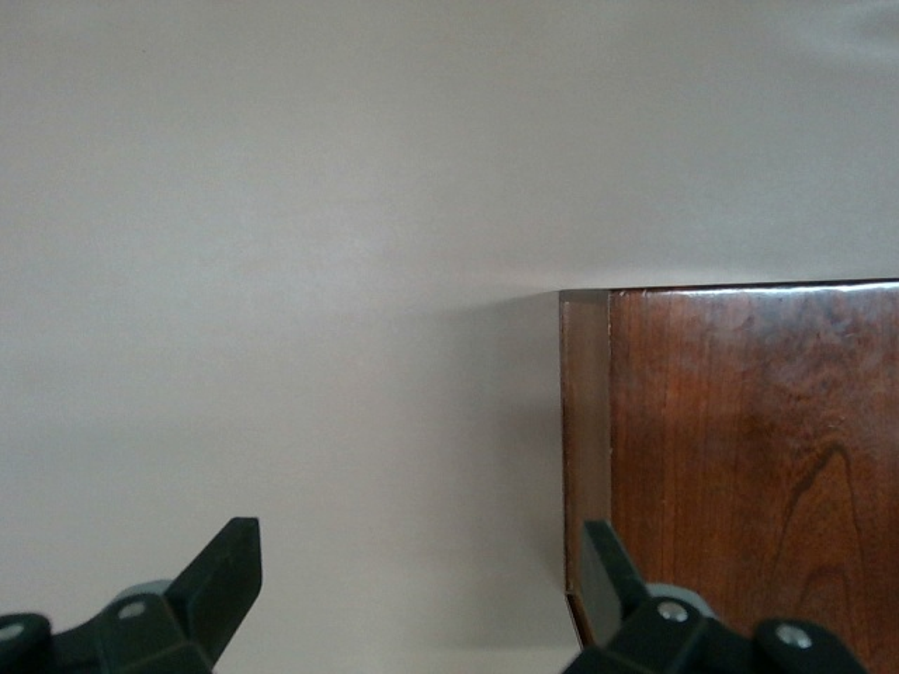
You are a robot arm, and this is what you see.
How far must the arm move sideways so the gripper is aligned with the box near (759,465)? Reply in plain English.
For the fingers to line up with the box near (759,465), the hand should shift 226 mm to the right.
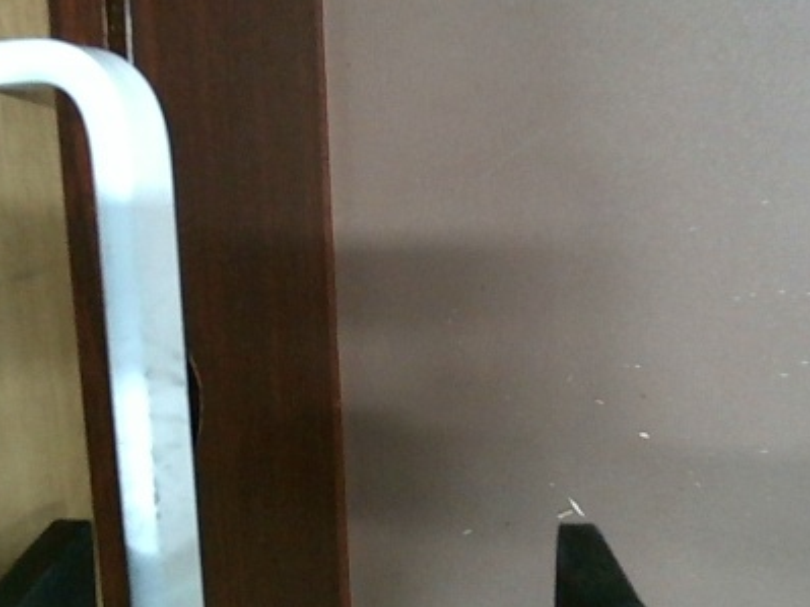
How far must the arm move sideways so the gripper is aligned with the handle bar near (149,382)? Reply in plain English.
For the fingers to line up with the handle bar near (149,382), the hand should shift 27 mm to the left.
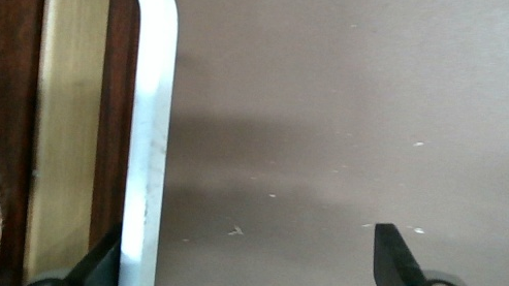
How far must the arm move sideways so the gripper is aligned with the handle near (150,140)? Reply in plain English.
For the fingers to line up with the handle near (150,140), the hand should shift 30 mm to the left.
